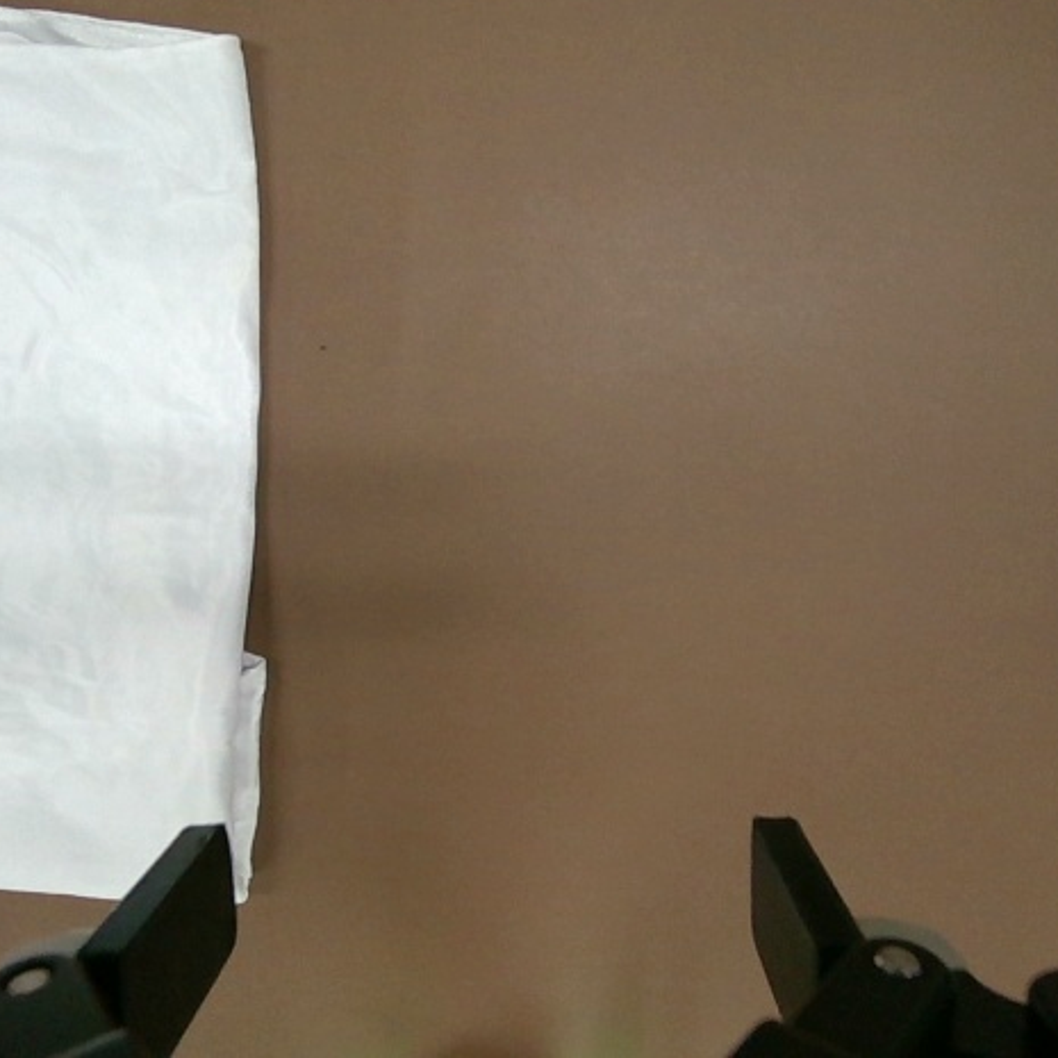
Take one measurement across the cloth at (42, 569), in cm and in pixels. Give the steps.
Actual span ~ 60.8 cm
Endpoints: (42, 12), (42, 890)
Apparent span = 890 - 12 = 878 px
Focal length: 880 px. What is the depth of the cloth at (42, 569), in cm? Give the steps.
Distance from the camera = focal length * actual span / apparent span = 880 * 60.8 / 878 = 60.9 cm
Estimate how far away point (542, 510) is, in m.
0.625
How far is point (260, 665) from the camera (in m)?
0.632
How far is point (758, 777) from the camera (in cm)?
66.0
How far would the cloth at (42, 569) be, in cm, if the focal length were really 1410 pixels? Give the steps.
Distance from the camera = focal length * actual span / apparent span = 1410 * 60.8 / 878 = 97.6 cm
